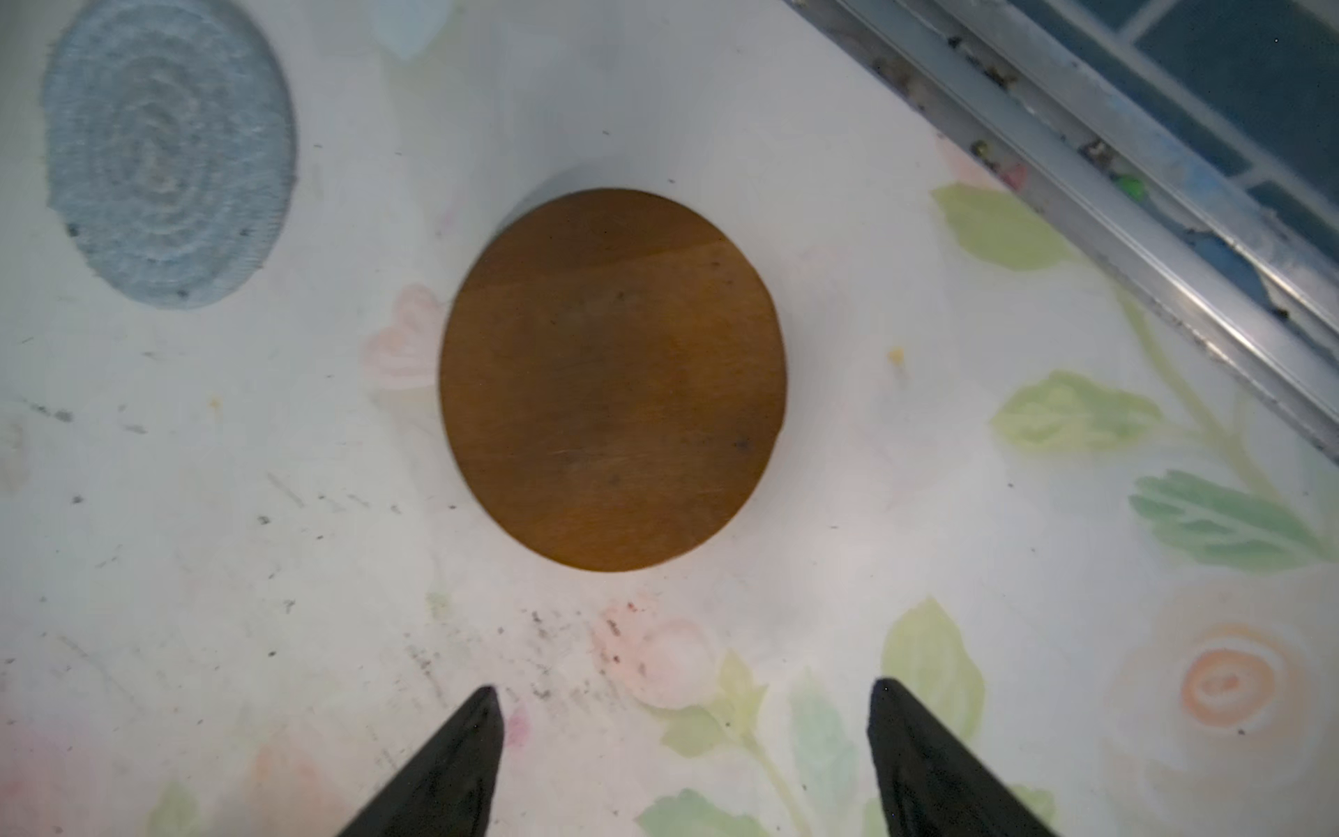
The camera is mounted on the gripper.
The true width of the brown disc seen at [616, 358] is 11.1 centimeters.
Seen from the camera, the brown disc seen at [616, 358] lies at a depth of 14.8 centimeters.
